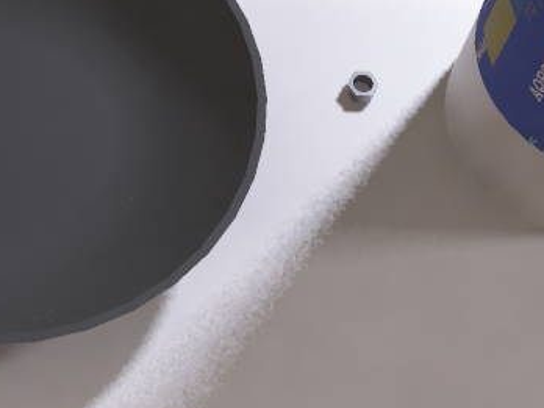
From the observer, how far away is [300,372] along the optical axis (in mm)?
437

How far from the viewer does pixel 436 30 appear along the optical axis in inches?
19.68

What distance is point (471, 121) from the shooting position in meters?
0.461

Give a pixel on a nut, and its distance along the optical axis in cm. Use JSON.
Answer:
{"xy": [366, 80], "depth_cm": 48.4}

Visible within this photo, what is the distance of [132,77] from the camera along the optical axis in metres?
0.469

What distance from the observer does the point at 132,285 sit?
0.417 metres
